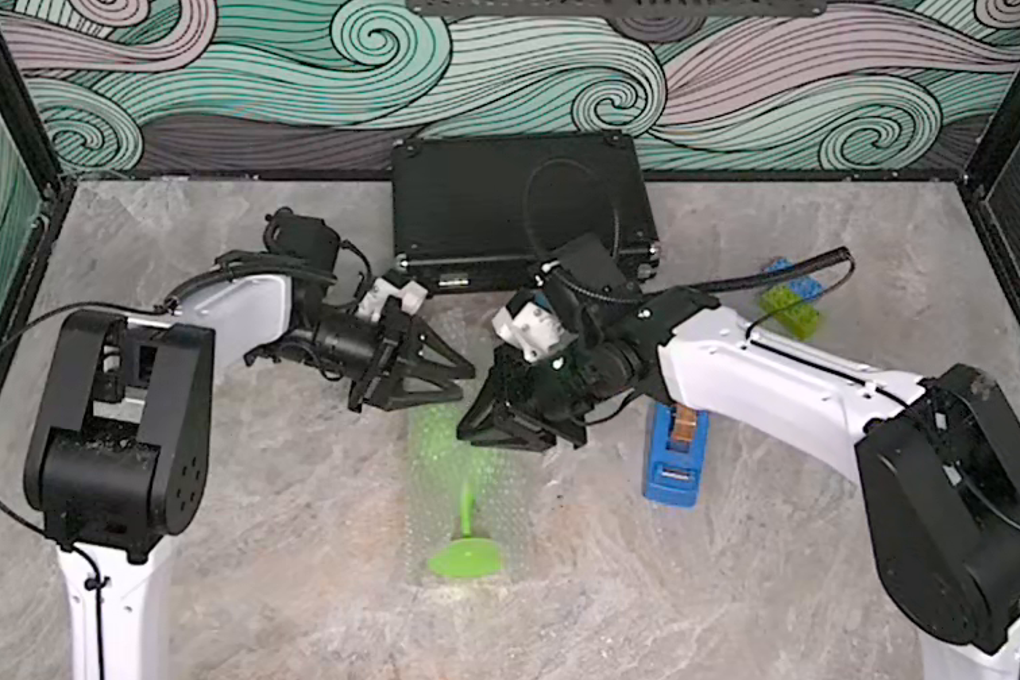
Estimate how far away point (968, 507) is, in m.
0.518
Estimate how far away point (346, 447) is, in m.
0.994
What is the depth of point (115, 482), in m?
0.574
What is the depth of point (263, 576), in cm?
90.9
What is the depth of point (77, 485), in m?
0.576
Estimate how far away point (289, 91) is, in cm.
119.5
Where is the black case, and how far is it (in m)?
(526, 205), 0.798 m
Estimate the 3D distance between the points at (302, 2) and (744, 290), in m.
0.615
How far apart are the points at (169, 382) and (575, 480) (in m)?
0.501
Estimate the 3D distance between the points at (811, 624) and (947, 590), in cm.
39.5
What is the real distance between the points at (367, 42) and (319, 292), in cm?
41.1
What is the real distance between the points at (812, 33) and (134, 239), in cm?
83.5
